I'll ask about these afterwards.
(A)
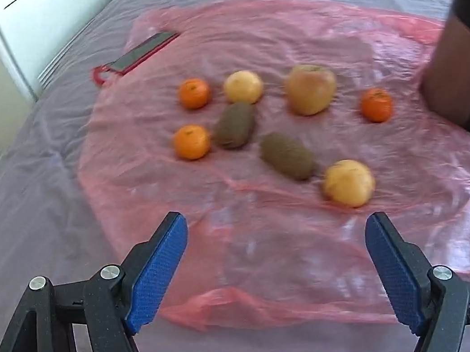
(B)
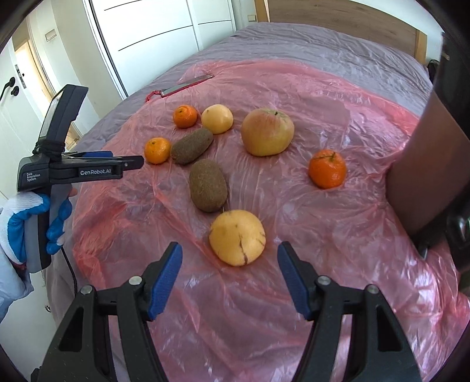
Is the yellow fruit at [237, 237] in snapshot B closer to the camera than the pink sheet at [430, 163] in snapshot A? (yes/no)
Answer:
yes
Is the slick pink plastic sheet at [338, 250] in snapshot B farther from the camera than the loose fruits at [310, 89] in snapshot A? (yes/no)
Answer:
no
